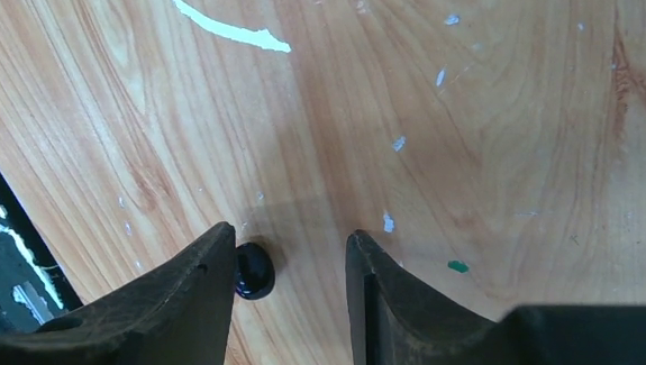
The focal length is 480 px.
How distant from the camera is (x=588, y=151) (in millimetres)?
122

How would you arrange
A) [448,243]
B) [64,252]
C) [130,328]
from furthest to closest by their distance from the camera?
1. [64,252]
2. [448,243]
3. [130,328]

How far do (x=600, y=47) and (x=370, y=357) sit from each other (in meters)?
0.085

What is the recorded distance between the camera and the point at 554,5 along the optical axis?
0.108 m

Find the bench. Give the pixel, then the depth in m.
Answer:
[511,79], 0.118 m

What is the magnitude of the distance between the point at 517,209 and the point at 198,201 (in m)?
0.098

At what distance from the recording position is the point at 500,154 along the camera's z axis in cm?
12.7

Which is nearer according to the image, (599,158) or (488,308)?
(599,158)

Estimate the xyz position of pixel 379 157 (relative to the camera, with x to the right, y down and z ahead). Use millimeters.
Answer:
(16, -7, 136)

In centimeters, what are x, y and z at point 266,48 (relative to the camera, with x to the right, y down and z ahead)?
(-1.5, -3.6, 12.8)

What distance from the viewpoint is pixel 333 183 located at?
14.3 centimetres

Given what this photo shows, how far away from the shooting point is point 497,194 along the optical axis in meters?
0.133

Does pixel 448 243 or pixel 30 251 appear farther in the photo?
pixel 30 251

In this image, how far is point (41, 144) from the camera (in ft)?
0.533

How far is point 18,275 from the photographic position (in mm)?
203

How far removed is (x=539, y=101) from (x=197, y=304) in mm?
93

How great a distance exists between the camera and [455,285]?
0.496 ft

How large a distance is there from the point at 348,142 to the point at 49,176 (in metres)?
0.111
